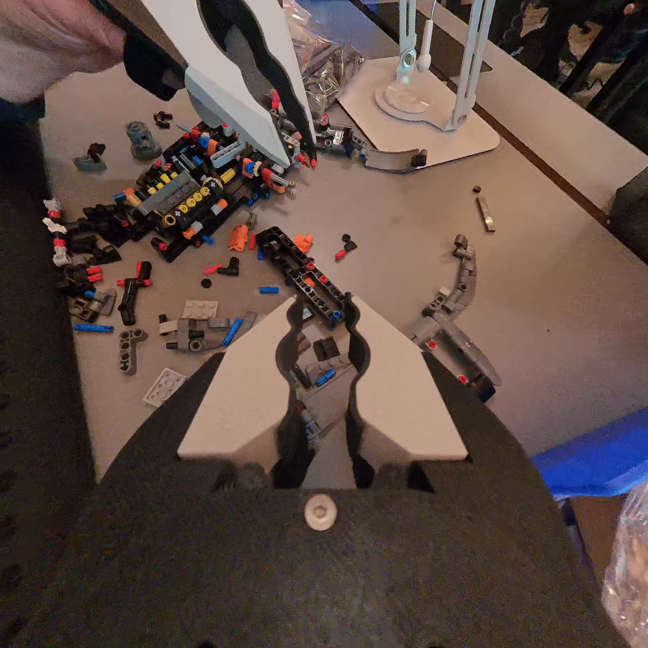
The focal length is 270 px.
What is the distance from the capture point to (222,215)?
24.3cm

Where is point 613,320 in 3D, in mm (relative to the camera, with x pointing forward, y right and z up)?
(245, 261, 3)

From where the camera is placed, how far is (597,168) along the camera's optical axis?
343mm

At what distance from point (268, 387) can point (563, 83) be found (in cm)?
227.6

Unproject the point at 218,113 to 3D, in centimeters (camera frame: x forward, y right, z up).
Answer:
(15.3, -5.9, 11.8)

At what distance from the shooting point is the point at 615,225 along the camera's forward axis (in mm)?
292

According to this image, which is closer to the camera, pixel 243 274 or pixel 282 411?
pixel 282 411

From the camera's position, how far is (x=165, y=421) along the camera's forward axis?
0.230ft

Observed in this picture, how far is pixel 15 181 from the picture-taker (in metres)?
0.22

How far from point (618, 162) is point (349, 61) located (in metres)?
0.37

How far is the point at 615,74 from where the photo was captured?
1.28 m

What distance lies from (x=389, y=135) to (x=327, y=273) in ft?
0.71

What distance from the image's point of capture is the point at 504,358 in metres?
0.22

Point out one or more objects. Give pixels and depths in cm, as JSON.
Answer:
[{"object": "black car chassis", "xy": [182, 196], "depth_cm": 22.5}, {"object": "grey curved assembly", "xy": [456, 298], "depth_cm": 23.1}]

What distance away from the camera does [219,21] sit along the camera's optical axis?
6.15 inches

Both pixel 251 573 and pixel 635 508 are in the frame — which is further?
pixel 635 508

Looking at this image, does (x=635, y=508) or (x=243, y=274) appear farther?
(x=243, y=274)

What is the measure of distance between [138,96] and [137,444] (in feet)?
1.40
